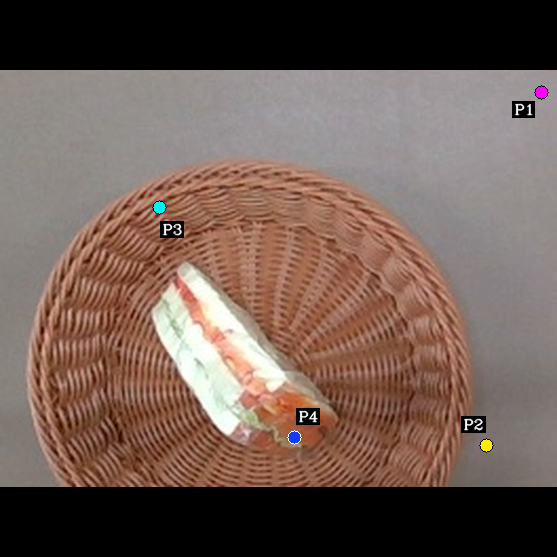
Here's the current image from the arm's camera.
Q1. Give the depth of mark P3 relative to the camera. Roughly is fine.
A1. 56cm

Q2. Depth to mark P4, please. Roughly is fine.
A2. 53cm

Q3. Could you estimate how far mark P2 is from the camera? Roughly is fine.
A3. 59cm

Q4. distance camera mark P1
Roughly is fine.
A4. 57cm

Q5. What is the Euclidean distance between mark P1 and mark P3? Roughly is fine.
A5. 27cm

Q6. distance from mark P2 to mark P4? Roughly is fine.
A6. 16cm

